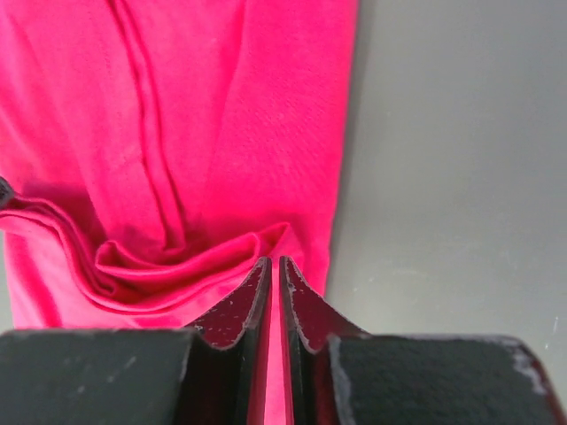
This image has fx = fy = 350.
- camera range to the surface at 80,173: 19.8 centimeters.
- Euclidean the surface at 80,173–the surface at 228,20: 12.1 centimeters.
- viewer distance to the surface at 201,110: 16.3 centimeters.
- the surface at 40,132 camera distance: 19.8 centimeters.
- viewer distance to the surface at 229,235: 17.6 centimeters.
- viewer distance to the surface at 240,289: 10.4 centimeters.
